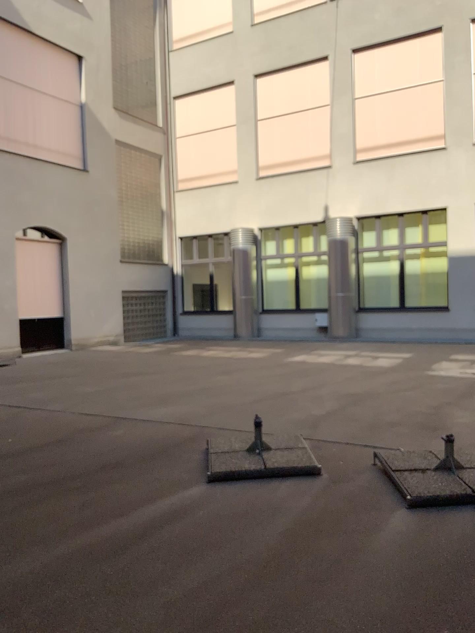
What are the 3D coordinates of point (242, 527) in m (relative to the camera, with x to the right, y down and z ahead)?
(0.02, 1.29, 3.24)

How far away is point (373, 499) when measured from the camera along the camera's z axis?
11.7 ft

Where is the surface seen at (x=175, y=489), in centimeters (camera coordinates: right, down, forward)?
(-46, 128, 389)

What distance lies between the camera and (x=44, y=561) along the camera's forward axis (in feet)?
9.64

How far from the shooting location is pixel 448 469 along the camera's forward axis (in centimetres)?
371

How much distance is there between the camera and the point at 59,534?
128 inches

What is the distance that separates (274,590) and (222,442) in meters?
2.34

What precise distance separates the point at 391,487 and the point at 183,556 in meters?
1.59

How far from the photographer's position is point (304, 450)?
14.7 feet

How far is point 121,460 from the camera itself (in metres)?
4.55

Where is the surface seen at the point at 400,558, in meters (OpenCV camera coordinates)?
(0.85, 1.28, 2.80)

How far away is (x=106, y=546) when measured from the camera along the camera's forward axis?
3.07 m

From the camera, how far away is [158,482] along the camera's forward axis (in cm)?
405

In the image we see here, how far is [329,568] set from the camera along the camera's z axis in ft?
8.95
